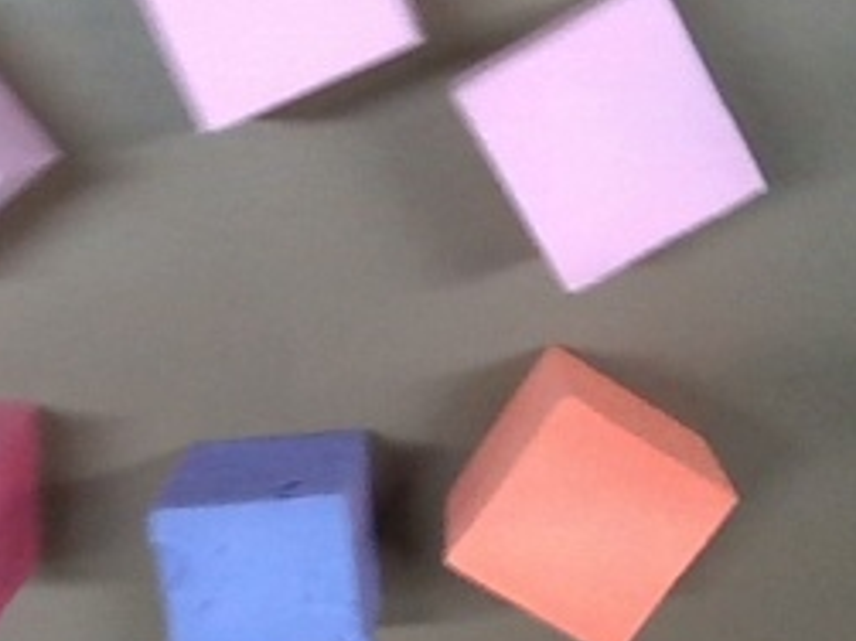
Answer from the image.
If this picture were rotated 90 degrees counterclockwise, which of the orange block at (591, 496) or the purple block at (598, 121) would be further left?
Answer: the purple block
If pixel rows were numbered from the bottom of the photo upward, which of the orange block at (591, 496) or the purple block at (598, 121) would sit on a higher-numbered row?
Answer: the purple block
